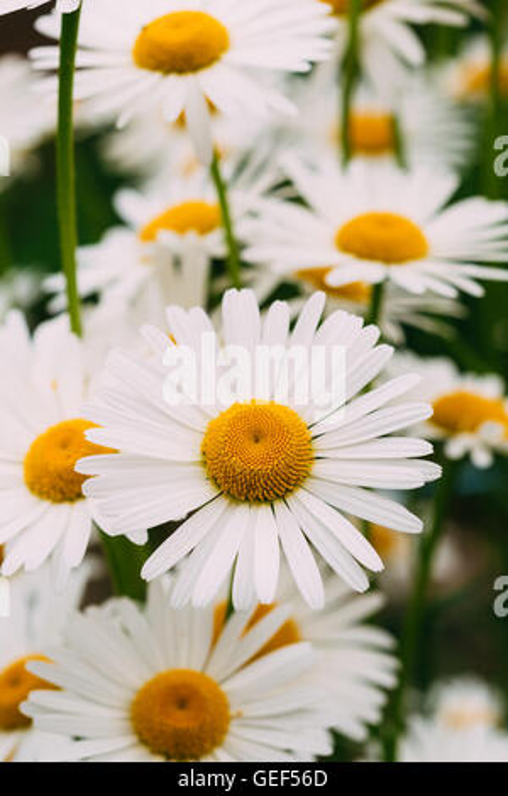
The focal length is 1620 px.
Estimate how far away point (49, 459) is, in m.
0.290
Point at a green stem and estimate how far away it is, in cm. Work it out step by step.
Pixel: (66, 163)
Opposite edges: (66, 14), (77, 332)
Apparent size = √((77 − 66)² + (332 − 14)²) = 318 px
Actual size ≈ 5.6 cm
Depth = focal length × actual size ÷ apparent size = 1620 × 5.6 ÷ 318 = 28.5 cm
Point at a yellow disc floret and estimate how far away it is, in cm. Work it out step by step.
Pixel: (258, 451)
Opposite edges: (204, 453), (310, 449)
Apparent size = √((310 − 204)² + (453 − 449)²) = 106 px
Actual size ≈ 1.8 cm
Depth = focal length × actual size ÷ apparent size = 1620 × 1.8 ÷ 106 = 27.5 cm
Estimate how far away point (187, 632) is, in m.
0.303
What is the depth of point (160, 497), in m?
0.266
